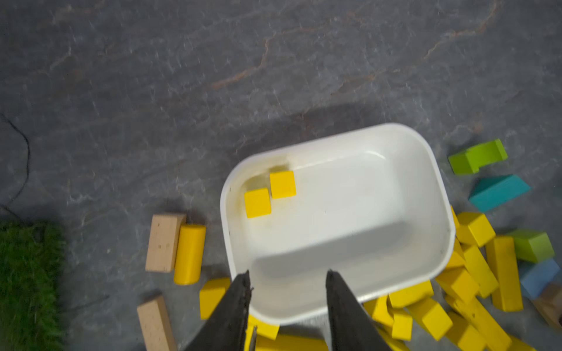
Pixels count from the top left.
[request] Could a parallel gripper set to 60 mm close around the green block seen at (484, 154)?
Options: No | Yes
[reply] Yes
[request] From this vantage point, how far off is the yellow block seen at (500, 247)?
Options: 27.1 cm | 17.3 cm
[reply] 27.1 cm
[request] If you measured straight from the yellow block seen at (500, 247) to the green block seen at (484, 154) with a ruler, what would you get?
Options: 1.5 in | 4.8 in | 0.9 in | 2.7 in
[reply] 4.8 in
